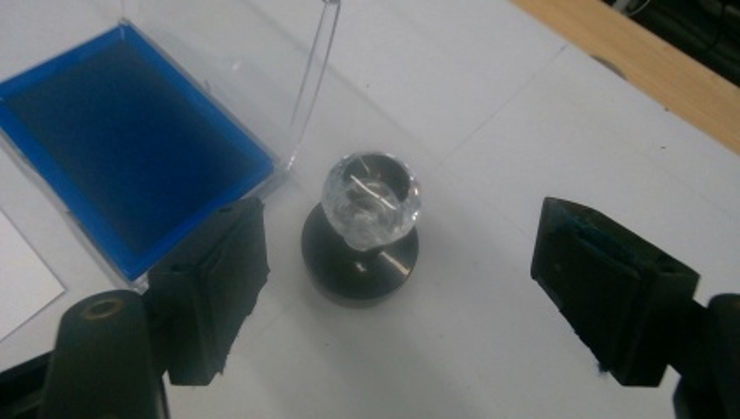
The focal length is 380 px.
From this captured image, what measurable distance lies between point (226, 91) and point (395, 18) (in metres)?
0.129

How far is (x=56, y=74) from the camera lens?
20.0cm

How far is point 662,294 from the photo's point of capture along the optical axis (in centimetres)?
6.6

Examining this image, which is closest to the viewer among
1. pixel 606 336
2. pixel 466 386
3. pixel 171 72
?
pixel 606 336

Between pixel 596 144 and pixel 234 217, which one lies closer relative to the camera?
pixel 234 217

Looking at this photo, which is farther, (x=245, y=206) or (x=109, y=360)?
(x=245, y=206)

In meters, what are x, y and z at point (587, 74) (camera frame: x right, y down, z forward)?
(0.152, -0.094, 0.263)

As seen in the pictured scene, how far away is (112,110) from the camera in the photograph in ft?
0.638

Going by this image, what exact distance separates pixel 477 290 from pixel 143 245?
15.7 cm

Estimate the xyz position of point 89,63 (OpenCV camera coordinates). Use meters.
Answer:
(-0.152, -0.079, 0.205)

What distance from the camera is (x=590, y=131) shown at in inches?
9.52

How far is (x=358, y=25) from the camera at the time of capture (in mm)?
260

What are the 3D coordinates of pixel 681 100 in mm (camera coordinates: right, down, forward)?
(240, -84, 290)

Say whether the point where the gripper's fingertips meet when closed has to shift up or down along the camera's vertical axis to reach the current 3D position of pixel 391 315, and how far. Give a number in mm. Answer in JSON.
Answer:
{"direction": "down", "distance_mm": 44}

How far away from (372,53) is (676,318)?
22.6 cm

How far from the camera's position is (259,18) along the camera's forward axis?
25.2 centimetres

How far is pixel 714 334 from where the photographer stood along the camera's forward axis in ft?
0.200

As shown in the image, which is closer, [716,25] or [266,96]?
[266,96]

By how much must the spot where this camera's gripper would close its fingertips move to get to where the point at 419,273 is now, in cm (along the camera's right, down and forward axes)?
(1.7, 2.5, 7.8)

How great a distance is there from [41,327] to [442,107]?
0.760 ft

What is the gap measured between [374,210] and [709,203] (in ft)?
0.751

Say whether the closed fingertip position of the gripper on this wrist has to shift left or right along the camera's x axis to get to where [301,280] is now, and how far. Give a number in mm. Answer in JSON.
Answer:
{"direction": "left", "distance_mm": 42}

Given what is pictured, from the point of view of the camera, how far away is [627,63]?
0.300m

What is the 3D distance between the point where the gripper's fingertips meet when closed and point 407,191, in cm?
2.1

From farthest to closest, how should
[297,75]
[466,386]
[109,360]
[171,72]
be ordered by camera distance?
[297,75], [171,72], [466,386], [109,360]

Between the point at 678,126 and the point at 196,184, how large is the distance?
0.989ft

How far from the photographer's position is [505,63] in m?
0.259
